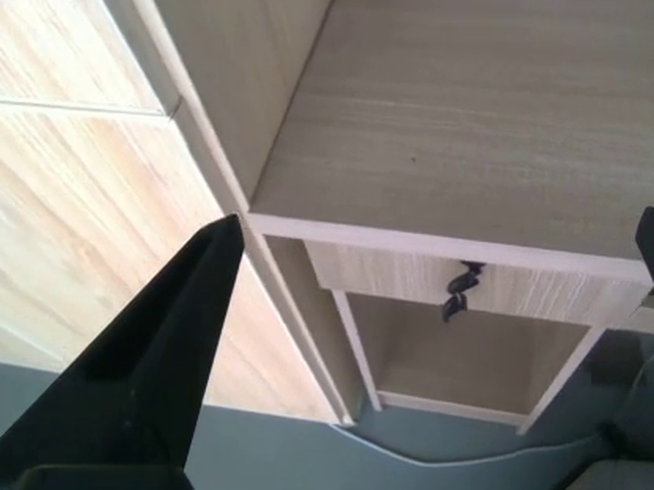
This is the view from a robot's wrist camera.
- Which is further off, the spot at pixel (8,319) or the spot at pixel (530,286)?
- The spot at pixel (8,319)
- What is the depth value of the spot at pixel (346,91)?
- About 0.467 meters
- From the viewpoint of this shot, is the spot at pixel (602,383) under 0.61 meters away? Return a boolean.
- False
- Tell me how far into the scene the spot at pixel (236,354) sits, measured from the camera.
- About 0.679 meters
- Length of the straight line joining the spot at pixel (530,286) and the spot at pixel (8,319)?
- About 0.675 meters
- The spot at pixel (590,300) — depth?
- About 0.430 meters
